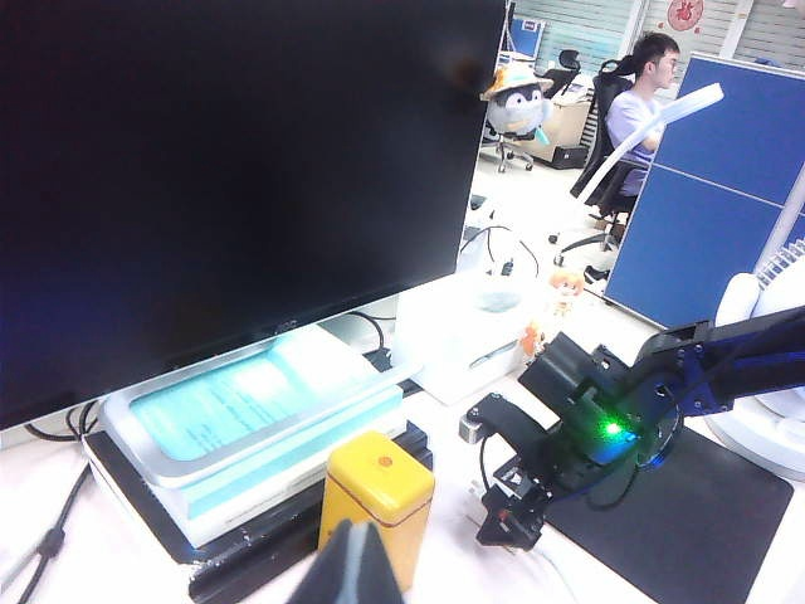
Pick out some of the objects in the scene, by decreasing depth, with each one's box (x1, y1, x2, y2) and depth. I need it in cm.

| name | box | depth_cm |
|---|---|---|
| blue partition panel | [509, 19, 545, 58] | 530.8 |
| black office chair | [538, 49, 581, 98] | 484.8 |
| black office chair | [555, 59, 648, 266] | 292.3 |
| blue partition panel | [606, 166, 780, 326] | 260.2 |
| blue partition panel | [655, 59, 805, 204] | 228.9 |
| white box | [391, 272, 537, 405] | 73.1 |
| black mouse pad | [547, 428, 794, 604] | 65.4 |
| white desk lamp | [577, 83, 723, 203] | 60.7 |
| penguin plush toy | [480, 63, 552, 145] | 58.7 |
| white box | [99, 325, 410, 547] | 52.2 |
| yellow box | [318, 432, 435, 591] | 46.7 |
| black monitor | [0, 0, 504, 429] | 41.2 |

